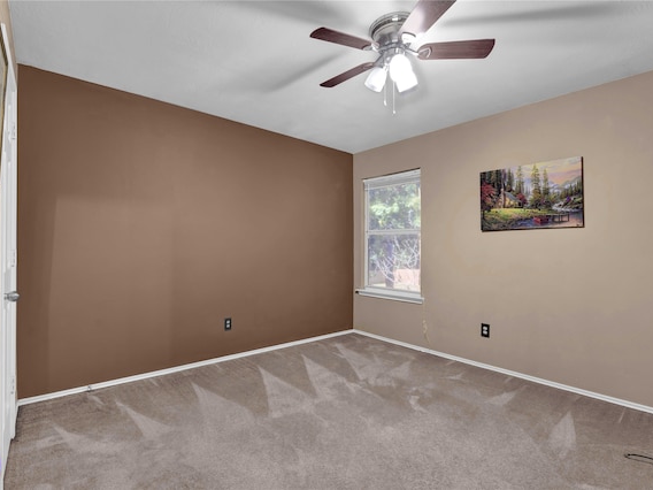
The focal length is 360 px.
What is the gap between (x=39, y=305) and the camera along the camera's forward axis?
2.62 metres

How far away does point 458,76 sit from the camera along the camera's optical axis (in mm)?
2657

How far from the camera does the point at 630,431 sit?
2256 millimetres

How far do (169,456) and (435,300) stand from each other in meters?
2.83

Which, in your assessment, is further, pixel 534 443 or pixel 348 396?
pixel 348 396

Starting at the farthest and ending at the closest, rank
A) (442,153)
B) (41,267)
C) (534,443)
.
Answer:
1. (442,153)
2. (41,267)
3. (534,443)

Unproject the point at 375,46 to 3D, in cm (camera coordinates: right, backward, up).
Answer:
(27, -201, 111)

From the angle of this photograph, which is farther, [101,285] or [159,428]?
[101,285]

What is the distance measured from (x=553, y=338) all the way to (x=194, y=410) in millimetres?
2904

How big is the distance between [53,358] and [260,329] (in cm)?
178

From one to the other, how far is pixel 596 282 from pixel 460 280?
1.14 metres

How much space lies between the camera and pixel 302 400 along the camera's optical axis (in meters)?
2.68

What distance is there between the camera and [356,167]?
483 cm

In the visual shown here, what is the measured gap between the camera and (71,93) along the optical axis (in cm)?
276

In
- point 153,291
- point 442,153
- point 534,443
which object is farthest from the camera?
point 442,153

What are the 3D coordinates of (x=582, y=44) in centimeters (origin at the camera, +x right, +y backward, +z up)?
(161, -224, 126)

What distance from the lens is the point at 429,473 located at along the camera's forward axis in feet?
6.06

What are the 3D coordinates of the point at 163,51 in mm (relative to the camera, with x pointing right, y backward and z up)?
(-1067, -2353, 1272)

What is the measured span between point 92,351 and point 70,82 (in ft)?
6.86

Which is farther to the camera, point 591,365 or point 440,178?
point 440,178

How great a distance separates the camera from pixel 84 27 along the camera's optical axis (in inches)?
83.1

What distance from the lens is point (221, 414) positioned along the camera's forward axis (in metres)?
2.46

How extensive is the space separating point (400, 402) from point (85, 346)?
2.47 m
